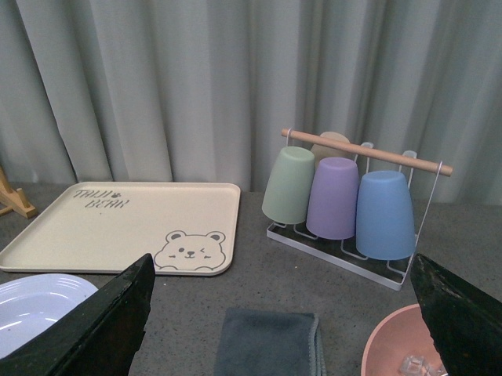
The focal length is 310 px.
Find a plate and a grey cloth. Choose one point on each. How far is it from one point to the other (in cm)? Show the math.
Plate: pixel (35, 301), depth ≈ 42.0 cm
Grey cloth: pixel (262, 342), depth ≈ 36.4 cm
Gap across the image ≈ 30.7 cm
Depth gap = 42.0 − 36.4 = 5.6 cm
Distance = √(gap across the image² + depth gap²) = √(30.7² + 5.6²) = 31.2 cm
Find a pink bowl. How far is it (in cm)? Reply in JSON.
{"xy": [386, 348], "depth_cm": 29.3}
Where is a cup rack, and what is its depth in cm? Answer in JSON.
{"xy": [339, 252], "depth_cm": 49.7}
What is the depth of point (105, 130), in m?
0.667
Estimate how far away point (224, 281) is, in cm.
46.3
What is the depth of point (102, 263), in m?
0.499
